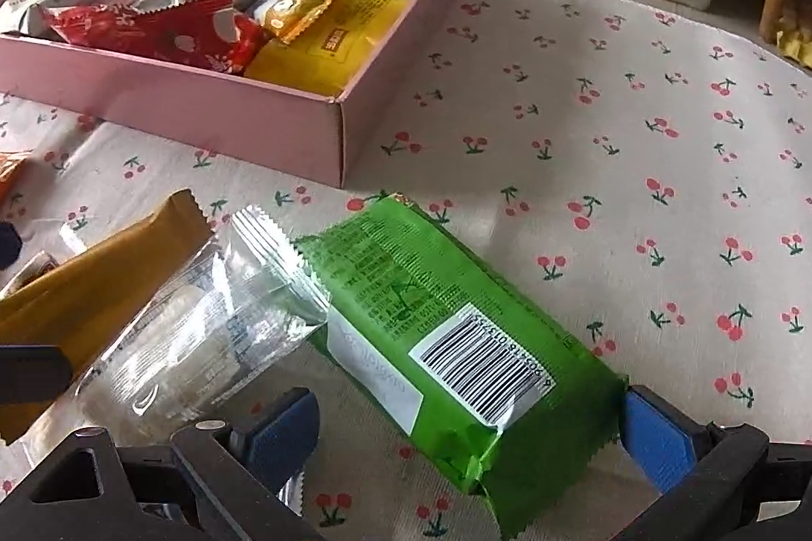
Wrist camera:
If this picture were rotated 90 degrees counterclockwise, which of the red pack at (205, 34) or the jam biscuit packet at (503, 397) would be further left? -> the red pack
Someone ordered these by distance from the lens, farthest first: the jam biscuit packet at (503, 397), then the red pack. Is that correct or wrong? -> wrong
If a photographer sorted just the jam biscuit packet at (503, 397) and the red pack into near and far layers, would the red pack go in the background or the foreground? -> the background
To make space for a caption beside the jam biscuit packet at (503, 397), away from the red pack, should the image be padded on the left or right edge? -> right
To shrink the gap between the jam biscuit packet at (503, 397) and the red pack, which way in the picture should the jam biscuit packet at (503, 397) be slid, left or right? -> left
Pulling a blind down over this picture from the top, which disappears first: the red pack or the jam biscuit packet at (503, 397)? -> the red pack
